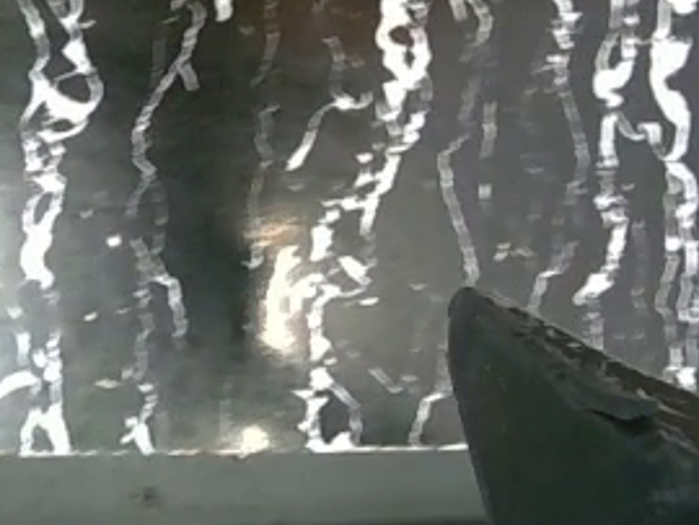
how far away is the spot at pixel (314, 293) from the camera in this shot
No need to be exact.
About 0.43 meters.
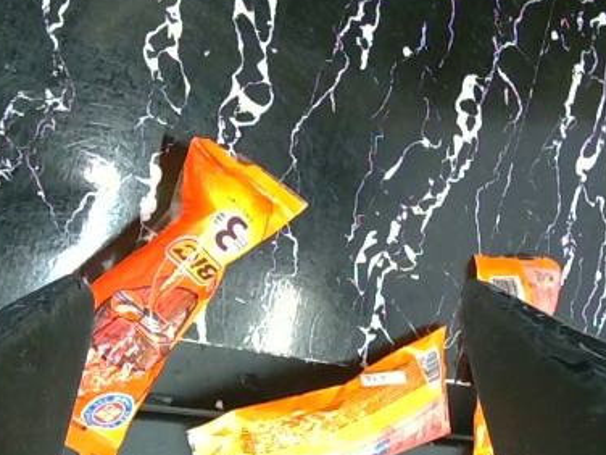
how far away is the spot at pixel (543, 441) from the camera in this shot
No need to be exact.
About 0.11 meters.
